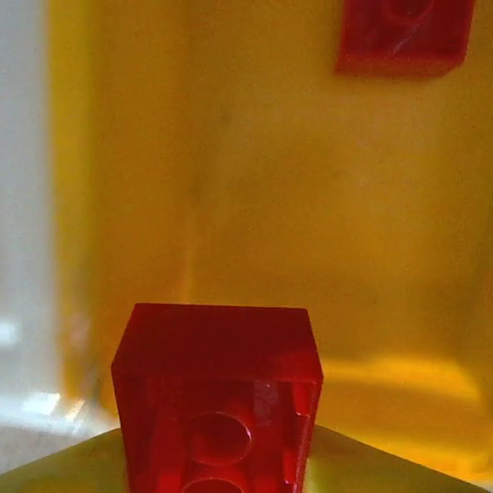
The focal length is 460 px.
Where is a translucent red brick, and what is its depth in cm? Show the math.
Position in the image: (217, 418)
Edge pixels: (122, 428), (310, 434)
Span in pixels = √((310 - 122)² + (434 - 428)²) = 188 px
Actual span ≈ 3.1 cm
Depth = focal length × actual span / span in pixels = 460 × 3.1 / 188 = 7.6 cm
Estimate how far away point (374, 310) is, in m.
0.158
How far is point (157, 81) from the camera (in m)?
0.120
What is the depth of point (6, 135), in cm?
17.0
